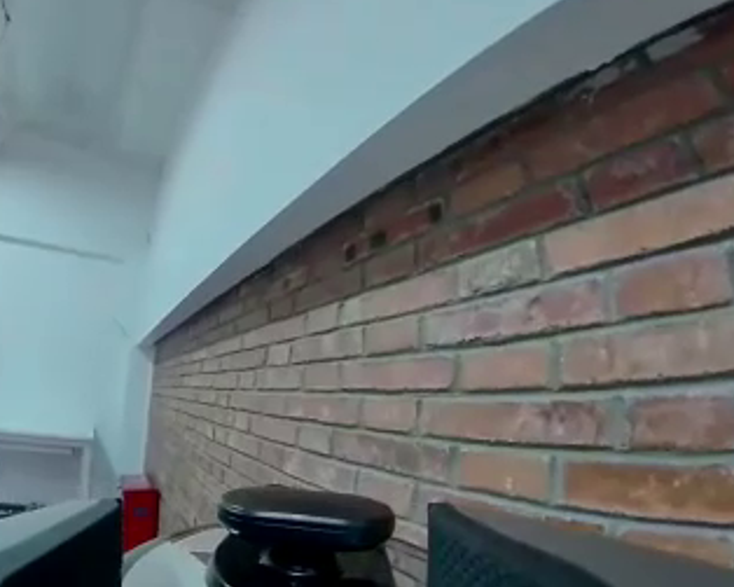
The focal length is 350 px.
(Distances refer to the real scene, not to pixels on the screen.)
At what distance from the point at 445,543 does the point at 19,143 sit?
3.67 meters

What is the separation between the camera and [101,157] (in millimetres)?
2428

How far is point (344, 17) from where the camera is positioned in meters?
0.57

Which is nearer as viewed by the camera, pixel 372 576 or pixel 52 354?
pixel 372 576

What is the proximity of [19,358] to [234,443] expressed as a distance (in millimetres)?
2225

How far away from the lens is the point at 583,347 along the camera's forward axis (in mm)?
345

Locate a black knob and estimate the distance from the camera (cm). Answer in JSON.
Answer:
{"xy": [307, 564], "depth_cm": 15.0}

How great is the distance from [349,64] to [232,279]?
64.4 cm

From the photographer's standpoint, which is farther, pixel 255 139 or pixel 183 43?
pixel 183 43

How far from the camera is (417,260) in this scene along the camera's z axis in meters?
0.54

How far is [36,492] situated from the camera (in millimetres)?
1519

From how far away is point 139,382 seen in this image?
2172 millimetres

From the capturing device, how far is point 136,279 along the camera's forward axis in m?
2.43

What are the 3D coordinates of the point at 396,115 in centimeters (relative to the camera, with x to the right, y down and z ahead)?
(4.2, -21.3, 41.9)

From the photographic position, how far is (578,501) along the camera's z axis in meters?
0.30

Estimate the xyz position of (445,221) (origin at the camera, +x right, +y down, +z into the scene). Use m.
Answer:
(0.112, -0.103, 0.517)

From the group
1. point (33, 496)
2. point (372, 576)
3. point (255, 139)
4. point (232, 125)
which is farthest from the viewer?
point (33, 496)

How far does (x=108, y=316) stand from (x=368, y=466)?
8.548ft
